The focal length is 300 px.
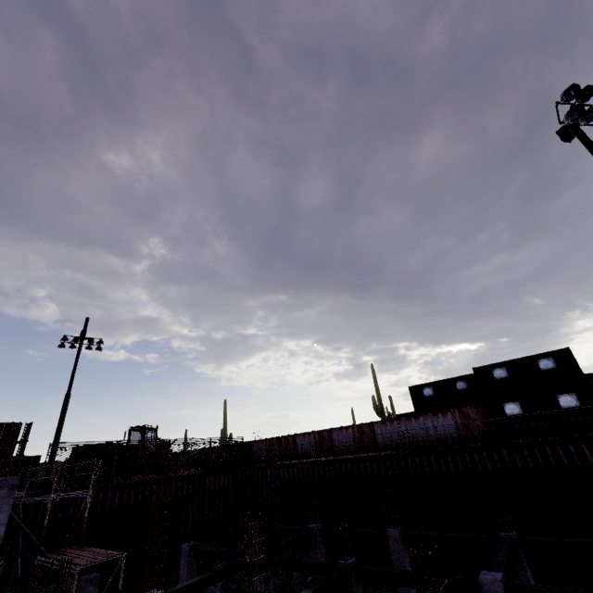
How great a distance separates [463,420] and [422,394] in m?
6.65

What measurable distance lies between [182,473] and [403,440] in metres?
17.6

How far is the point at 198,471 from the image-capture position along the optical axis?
87.8 feet

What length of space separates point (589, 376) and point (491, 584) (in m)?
33.8

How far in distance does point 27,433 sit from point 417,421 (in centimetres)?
2230

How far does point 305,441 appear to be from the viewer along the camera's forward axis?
2738 cm

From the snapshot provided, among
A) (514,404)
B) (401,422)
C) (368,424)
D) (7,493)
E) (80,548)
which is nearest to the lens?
(7,493)

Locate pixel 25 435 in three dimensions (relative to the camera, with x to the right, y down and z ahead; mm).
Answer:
(-8541, 4394, 9344)

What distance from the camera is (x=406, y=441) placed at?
66.0ft

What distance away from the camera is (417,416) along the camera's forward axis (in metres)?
22.3

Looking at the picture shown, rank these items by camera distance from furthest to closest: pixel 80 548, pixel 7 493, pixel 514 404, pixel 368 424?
pixel 368 424 → pixel 514 404 → pixel 80 548 → pixel 7 493

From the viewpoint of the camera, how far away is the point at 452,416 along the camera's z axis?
20922mm

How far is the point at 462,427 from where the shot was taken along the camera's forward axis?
20.3 m

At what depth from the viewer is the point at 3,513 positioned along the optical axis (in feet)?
26.9

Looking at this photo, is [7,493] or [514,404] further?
[514,404]

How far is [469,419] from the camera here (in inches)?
798

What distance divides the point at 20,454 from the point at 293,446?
74.3 feet

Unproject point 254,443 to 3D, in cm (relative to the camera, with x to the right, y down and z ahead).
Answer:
(-439, 1530, 3089)

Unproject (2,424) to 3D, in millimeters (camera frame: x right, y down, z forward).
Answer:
(-23968, 10455, 24156)

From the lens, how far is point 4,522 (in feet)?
26.7

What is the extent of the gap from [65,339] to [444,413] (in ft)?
93.4

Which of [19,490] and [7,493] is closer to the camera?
[7,493]
